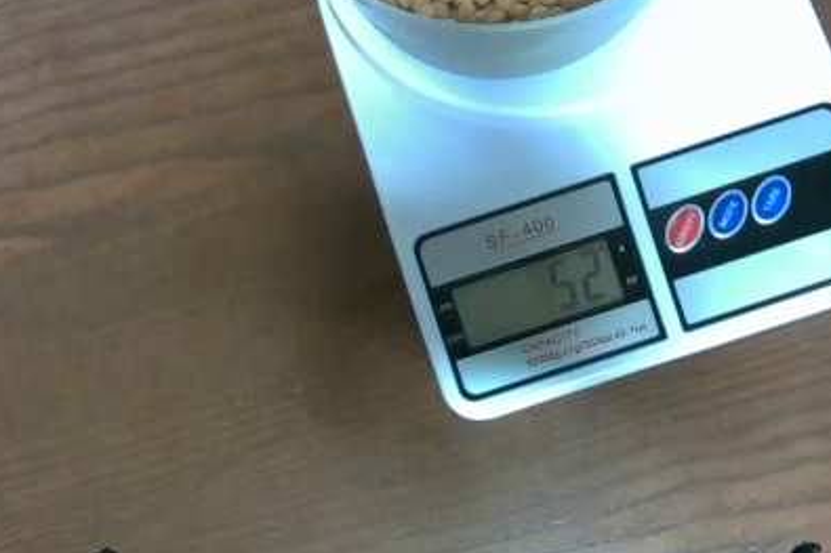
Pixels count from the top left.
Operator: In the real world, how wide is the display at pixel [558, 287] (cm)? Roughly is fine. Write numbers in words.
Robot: two centimetres
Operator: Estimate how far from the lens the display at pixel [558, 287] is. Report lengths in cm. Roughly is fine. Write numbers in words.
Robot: twenty-two centimetres
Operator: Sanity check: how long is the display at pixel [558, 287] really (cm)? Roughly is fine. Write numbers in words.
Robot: five centimetres
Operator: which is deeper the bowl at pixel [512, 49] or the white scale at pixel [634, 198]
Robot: the white scale
